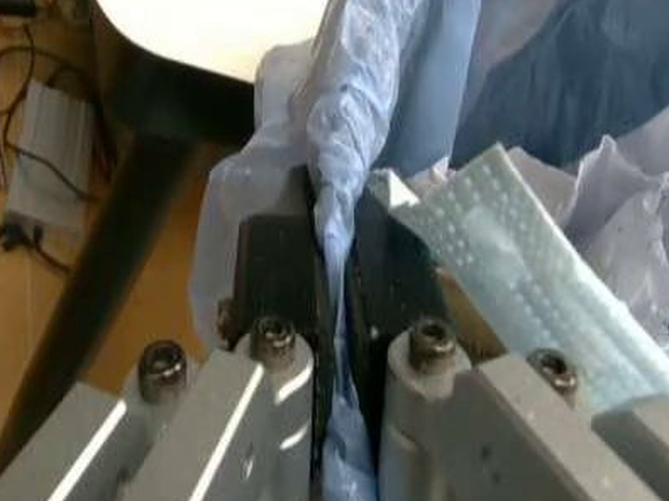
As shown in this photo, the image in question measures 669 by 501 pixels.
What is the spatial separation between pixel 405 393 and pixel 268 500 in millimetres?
26

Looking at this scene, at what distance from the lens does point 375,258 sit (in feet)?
0.37

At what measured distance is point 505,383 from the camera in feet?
0.26

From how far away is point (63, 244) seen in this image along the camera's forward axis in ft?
2.98

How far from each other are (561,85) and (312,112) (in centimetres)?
15.0

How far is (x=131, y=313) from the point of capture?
934 millimetres

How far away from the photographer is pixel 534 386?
0.259 ft

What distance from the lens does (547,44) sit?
0.23 metres

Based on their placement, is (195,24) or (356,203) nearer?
(356,203)

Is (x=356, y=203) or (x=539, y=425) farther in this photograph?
(x=356, y=203)

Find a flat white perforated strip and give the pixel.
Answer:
(534, 275)

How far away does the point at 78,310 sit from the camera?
38.5 centimetres

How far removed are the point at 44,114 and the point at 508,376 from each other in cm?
106.5

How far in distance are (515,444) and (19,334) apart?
2.981ft

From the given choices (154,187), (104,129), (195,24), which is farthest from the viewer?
(104,129)

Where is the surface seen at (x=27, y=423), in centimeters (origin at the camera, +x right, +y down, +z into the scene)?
(-25.5, 10.9, 43.7)

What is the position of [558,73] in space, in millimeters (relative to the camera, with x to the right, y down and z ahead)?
(92, -55, 234)

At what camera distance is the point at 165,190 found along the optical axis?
1.109ft
